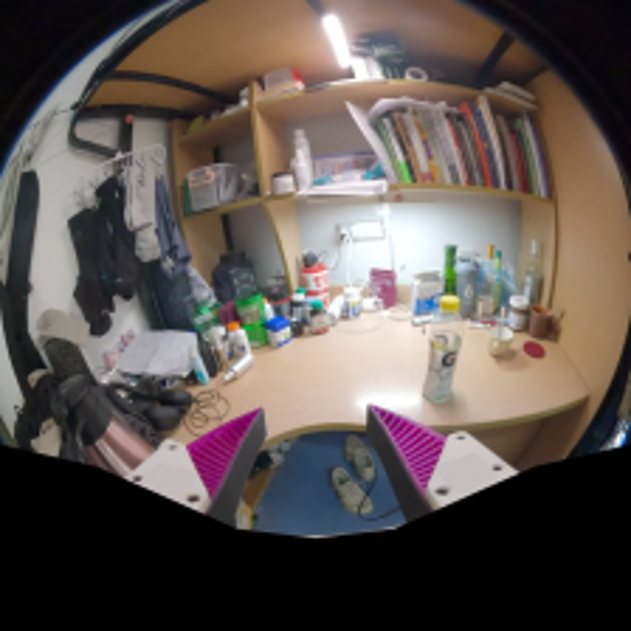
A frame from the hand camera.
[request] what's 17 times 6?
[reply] 17 times 6 is 102.
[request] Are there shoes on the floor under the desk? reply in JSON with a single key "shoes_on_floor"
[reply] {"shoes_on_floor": true}
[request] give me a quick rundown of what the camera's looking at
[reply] It's a cluttered wooden desk with shelves above it, one of them holding a row of books. Bottles and containers line the back of the desk, and clothes hang on the left. Two gripper fingers with magenta ribbed pads reach in from the bottom.
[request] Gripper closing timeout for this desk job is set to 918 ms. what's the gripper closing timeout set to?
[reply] The gripper closing timeout is 918 ms.
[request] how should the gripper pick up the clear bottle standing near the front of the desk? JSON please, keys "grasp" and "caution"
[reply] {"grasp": "close on the body from both sides, below the cap", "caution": "squeeze gently and keep it upright, the bottle may flex or tip"}
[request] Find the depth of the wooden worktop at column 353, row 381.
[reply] The depth is 60.2 cm.
